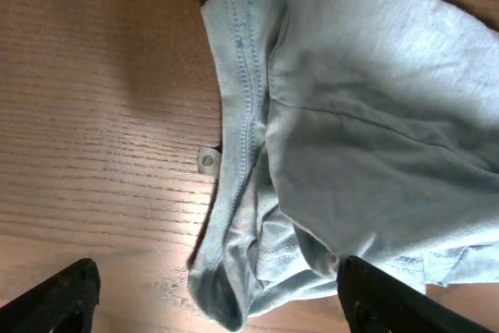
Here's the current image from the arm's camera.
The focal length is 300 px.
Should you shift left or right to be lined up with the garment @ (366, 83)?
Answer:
Right.
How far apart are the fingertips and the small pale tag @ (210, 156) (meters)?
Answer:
0.085 meters.
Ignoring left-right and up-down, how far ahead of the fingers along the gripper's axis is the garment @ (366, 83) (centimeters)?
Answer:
9.0 centimeters.
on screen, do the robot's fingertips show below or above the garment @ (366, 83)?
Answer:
Below.
